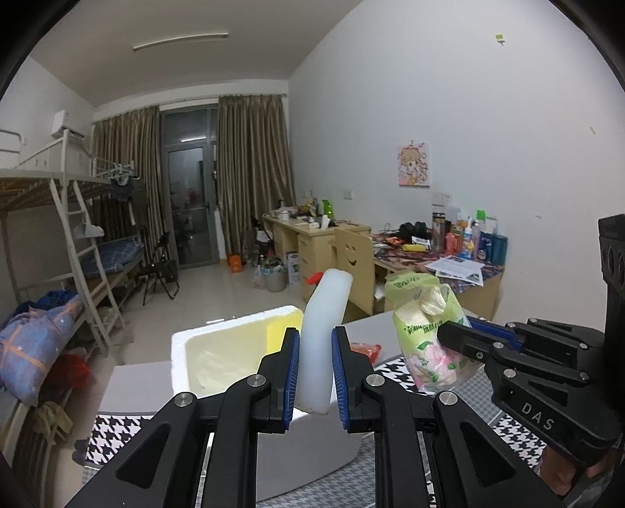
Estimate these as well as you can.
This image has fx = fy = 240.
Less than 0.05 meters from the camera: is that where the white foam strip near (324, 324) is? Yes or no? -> no
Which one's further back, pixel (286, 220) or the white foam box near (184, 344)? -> pixel (286, 220)
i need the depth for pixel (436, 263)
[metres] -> 1.00 meters
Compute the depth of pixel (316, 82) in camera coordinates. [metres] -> 2.35 meters
